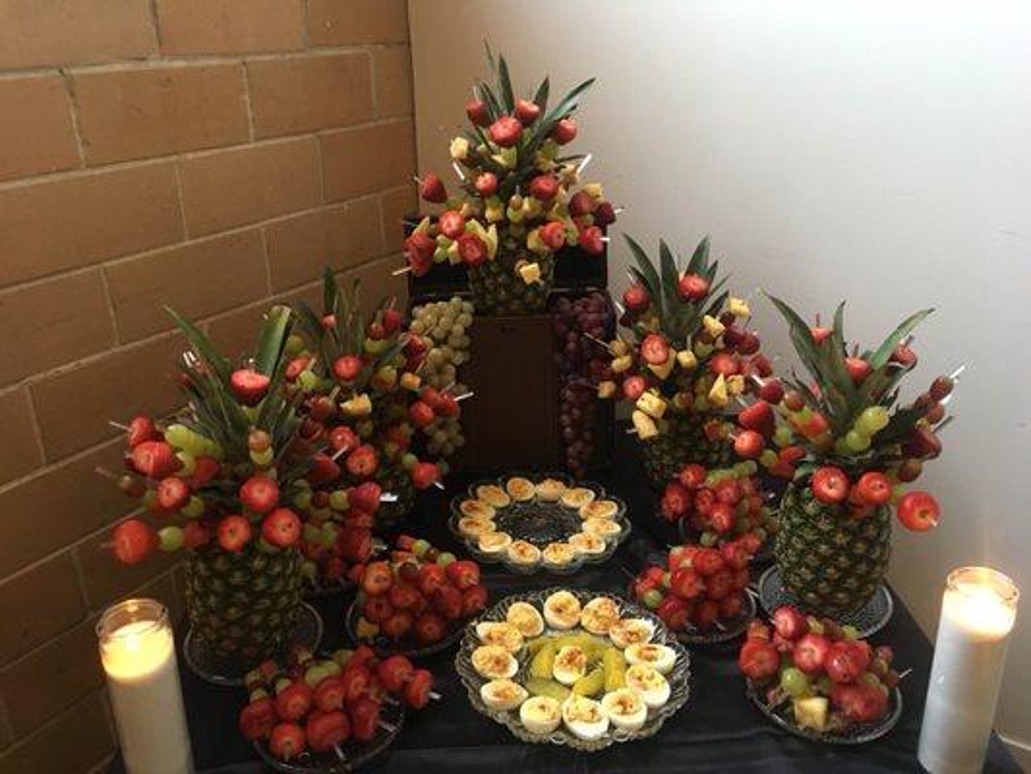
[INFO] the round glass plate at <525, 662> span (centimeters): 25
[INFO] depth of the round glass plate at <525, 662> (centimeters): 159
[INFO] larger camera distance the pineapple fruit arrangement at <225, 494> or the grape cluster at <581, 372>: grape cluster
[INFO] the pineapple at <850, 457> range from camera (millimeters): 1543
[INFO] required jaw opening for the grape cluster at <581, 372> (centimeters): 6
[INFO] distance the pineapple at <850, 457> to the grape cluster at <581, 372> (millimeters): 463
